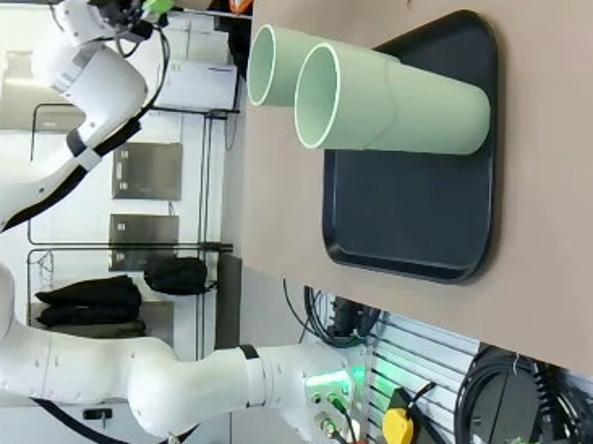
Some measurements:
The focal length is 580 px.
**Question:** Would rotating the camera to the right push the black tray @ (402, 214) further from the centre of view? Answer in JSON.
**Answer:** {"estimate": "no"}

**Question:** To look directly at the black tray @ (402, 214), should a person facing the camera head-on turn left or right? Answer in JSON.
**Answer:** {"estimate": "left"}

